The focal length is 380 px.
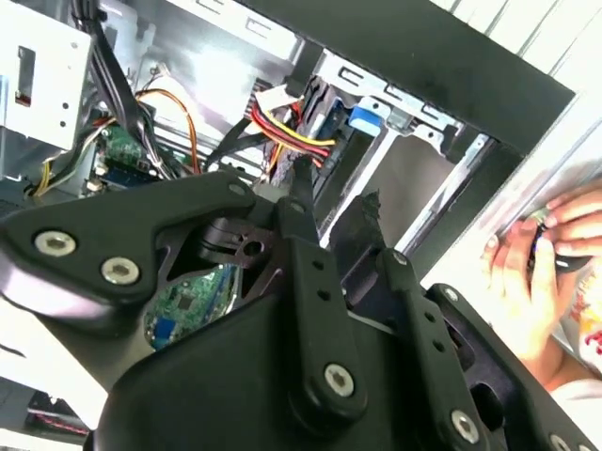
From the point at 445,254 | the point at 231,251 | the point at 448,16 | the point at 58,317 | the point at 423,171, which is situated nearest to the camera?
the point at 58,317

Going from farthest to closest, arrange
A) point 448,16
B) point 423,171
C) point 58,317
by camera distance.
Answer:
point 423,171 > point 448,16 > point 58,317

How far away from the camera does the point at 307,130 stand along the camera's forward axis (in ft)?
0.745

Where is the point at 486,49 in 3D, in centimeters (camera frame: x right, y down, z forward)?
(8.5, -7.9, 16.7)

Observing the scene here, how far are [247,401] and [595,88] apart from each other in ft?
1.453

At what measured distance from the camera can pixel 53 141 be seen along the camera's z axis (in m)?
0.192

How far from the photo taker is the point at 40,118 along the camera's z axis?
18.5 centimetres

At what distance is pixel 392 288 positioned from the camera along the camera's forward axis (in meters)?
0.106

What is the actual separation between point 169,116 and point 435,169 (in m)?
0.238

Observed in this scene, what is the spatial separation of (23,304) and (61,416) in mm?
354

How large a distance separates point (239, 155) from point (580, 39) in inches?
12.87

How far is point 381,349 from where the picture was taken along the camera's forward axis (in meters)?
0.085

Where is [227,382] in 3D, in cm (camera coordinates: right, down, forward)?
(-1.2, 2.6, 6.1)

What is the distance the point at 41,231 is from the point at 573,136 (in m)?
0.462

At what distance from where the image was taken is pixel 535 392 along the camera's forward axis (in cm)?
8.6

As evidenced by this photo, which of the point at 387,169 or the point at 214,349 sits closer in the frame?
the point at 214,349

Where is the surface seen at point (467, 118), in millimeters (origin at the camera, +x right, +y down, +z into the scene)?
(84, -52, 184)

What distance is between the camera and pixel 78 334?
65 millimetres

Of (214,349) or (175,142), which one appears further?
(175,142)

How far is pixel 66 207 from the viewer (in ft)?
0.239

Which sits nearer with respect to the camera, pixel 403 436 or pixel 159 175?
pixel 403 436

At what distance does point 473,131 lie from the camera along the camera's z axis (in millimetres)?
192
